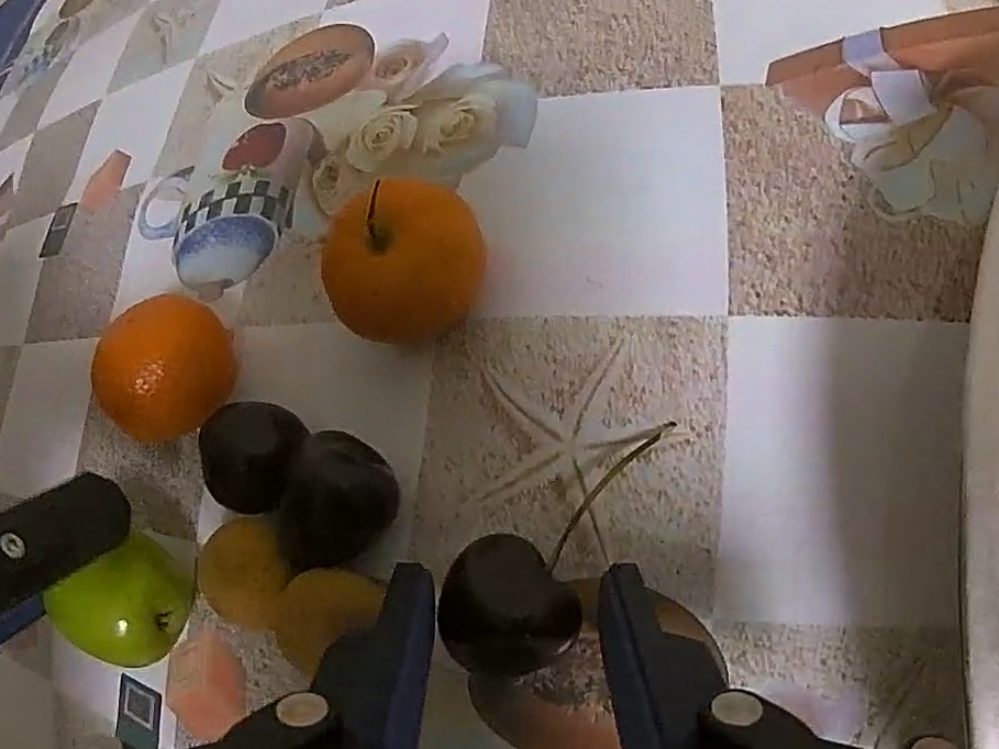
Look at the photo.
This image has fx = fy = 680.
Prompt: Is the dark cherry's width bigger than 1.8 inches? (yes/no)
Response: No

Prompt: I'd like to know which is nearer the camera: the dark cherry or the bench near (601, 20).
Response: The dark cherry

